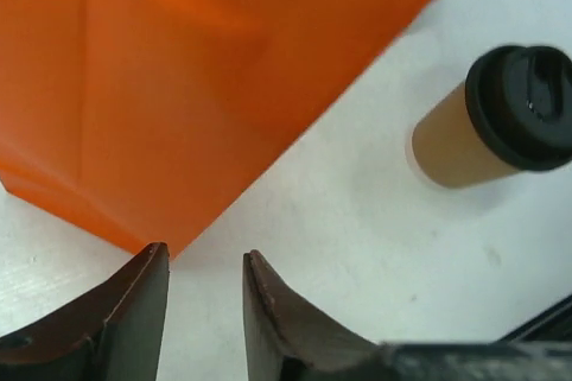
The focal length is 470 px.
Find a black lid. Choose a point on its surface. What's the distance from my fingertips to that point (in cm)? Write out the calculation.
Where the fingertips would meet: at (203, 257), depth ≈ 14.9 cm
Black lid: at (528, 103), depth ≈ 28.5 cm
Ahead = object depth − fingertip depth = 28.5 − 14.9 = 13.6 cm
Right of the fingertips ≈ 19.6 cm
Down from the fingertips ≈ -7.9 cm
Distance = √(ahead² + right² + down²) = √(13.6² + 19.6² + (-7.9)²) = 25.1 cm
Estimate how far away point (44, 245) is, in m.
0.29
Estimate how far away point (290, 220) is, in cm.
33.9
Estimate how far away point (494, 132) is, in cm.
28.8
